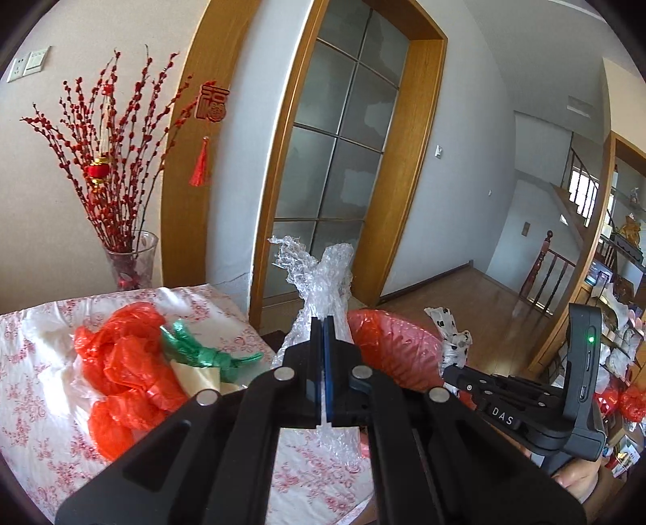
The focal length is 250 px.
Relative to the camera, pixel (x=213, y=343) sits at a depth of 30.6 centimetres.
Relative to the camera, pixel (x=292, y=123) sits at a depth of 77.0 centimetres.
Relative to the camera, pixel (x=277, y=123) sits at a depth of 74.2 centimetres.
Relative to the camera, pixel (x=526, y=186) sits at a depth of 342.9 centimetres.
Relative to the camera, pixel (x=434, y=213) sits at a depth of 182.7 centimetres.
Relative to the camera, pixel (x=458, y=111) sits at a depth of 144.0 centimetres.
